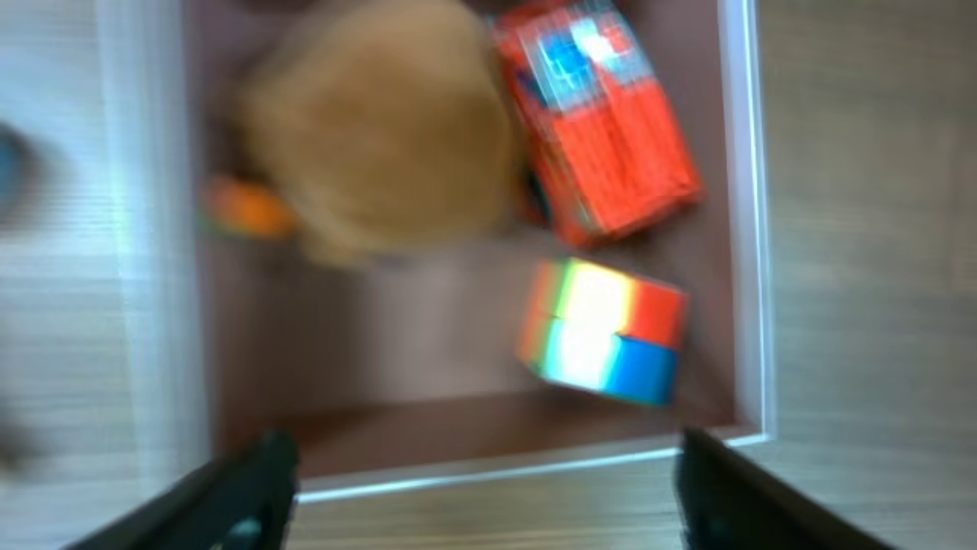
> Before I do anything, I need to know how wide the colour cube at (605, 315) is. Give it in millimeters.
49 millimeters
